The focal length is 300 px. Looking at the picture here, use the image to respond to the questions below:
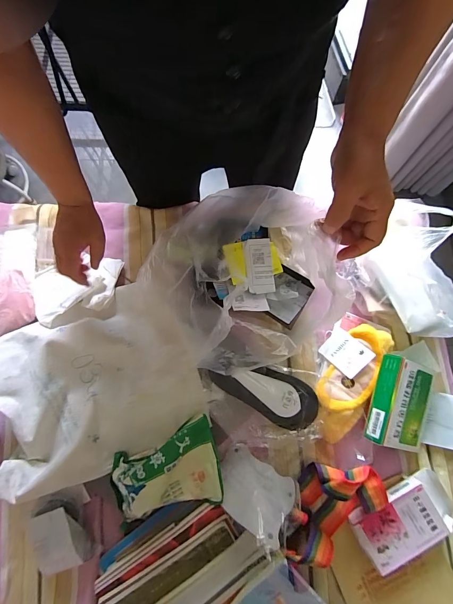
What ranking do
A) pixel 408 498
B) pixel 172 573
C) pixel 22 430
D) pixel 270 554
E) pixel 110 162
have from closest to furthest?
1. pixel 270 554
2. pixel 172 573
3. pixel 22 430
4. pixel 408 498
5. pixel 110 162

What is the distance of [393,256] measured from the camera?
554 millimetres

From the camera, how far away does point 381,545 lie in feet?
1.65

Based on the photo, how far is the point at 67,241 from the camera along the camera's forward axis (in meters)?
0.45

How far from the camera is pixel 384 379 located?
0.53m

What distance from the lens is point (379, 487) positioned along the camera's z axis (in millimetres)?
485

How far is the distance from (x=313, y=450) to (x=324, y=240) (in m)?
0.40

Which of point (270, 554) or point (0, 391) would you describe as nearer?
point (270, 554)

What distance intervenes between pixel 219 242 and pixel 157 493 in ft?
1.36

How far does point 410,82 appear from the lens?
0.29 m

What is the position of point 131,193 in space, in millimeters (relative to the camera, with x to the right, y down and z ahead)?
(-415, -470, 1309)

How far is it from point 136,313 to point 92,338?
0.285 ft

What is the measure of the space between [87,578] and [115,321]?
0.42 metres

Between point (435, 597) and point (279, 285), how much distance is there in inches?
23.61

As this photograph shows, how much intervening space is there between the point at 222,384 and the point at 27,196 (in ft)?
3.74

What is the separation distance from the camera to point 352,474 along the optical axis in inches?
19.56

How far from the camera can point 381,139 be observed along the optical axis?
0.30m

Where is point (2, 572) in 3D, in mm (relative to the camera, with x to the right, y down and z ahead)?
(-368, 446, 495)

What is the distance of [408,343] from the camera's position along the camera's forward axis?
1.988 feet

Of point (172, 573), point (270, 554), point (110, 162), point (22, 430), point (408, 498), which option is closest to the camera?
point (270, 554)

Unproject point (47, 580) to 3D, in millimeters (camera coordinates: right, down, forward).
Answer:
(-297, 460, 498)

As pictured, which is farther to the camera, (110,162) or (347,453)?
(110,162)
